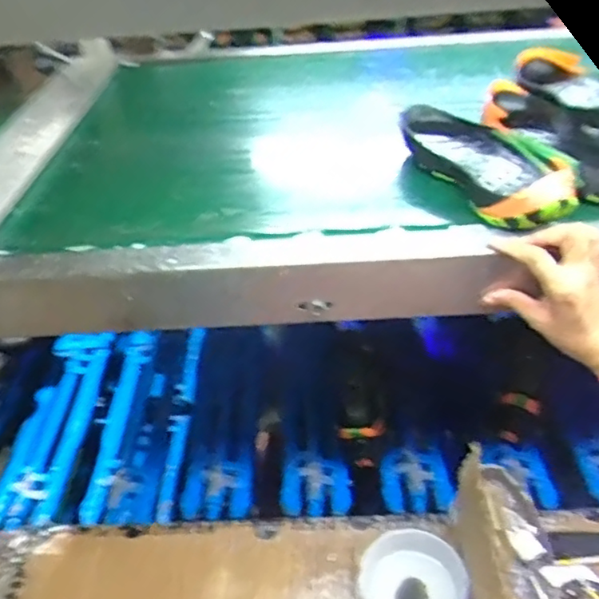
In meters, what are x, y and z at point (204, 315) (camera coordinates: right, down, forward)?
(-0.097, 0.016, 0.628)

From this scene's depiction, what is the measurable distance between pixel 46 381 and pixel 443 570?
724mm

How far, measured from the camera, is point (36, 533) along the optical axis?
2.604 ft

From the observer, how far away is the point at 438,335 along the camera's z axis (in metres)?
0.876

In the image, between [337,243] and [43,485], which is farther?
[43,485]

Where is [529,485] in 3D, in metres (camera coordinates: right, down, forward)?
(0.317, 0.257, 0.850)

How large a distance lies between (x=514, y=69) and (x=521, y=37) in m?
0.163

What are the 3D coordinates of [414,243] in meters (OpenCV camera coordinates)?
(0.110, -0.054, 0.586)

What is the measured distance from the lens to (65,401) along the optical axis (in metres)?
1.027

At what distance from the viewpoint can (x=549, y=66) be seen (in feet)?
2.688

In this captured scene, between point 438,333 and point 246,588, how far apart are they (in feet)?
1.376

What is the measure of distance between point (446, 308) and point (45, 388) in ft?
2.417

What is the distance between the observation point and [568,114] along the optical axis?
695mm

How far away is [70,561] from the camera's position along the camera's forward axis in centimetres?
74.5

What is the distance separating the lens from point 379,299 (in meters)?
0.606

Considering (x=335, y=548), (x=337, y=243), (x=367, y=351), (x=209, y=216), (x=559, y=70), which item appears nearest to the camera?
(x=337, y=243)

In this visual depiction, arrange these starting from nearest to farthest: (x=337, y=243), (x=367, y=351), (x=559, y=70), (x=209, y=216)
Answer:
(x=337, y=243) < (x=209, y=216) < (x=559, y=70) < (x=367, y=351)

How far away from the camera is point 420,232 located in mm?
599

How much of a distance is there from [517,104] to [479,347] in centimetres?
33.0

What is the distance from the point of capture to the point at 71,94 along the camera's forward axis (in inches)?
38.92

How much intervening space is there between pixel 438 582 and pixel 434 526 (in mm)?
92

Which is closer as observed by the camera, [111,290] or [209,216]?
[111,290]
